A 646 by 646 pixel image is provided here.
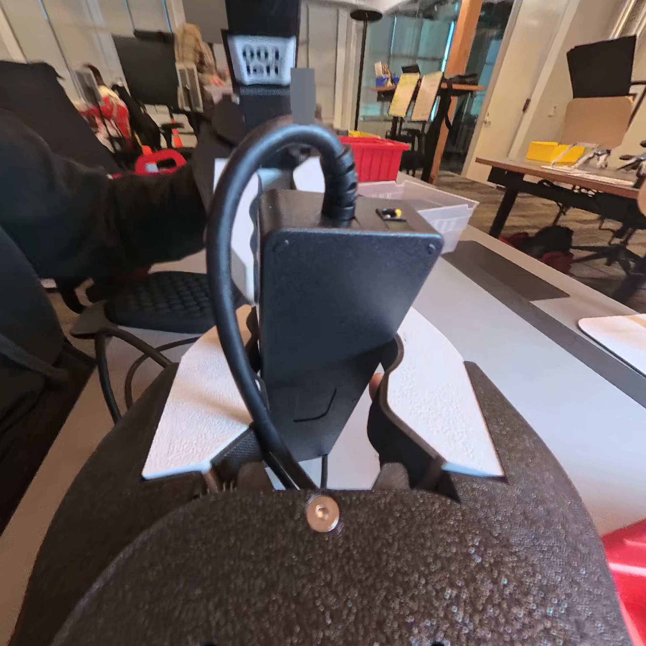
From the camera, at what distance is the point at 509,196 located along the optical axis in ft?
7.015

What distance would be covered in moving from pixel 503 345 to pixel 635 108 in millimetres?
3186

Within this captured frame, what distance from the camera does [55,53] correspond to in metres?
4.093

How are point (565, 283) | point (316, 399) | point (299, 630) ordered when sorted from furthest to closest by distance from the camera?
point (565, 283)
point (316, 399)
point (299, 630)

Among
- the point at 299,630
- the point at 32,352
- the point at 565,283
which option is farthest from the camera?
the point at 565,283

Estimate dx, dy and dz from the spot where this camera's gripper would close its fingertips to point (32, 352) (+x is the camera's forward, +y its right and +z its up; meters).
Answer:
(0.107, -0.269, -0.035)

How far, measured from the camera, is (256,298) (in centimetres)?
15.4

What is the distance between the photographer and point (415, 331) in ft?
0.343

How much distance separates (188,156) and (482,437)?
11.415 ft

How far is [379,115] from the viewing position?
4.828m

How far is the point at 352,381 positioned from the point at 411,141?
4.335m

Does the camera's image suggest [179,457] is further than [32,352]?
No

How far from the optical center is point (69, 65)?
4206mm

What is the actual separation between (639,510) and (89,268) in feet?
1.953

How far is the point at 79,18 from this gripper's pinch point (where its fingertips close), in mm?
6940

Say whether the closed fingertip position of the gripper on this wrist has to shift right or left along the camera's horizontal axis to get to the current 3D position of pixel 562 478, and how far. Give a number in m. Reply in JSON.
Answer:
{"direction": "right", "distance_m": 0.052}

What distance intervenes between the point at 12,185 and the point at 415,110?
3.032 m

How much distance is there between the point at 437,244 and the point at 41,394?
1.108 ft

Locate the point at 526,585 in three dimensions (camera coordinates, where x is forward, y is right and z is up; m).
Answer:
(0.041, 0.031, -0.040)

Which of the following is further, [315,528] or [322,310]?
[322,310]

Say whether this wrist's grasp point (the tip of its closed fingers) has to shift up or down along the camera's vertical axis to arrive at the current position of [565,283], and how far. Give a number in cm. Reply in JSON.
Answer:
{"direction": "up", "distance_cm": 6.2}

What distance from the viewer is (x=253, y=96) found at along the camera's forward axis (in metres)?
0.185

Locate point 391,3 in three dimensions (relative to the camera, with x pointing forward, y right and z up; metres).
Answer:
(4.510, 1.134, 5.322)

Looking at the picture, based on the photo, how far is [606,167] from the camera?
1721 mm

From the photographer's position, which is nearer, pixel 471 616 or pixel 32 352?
pixel 471 616

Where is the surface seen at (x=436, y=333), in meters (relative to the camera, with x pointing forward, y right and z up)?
(0.104, 0.043, -0.004)

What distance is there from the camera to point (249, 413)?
2.83 inches
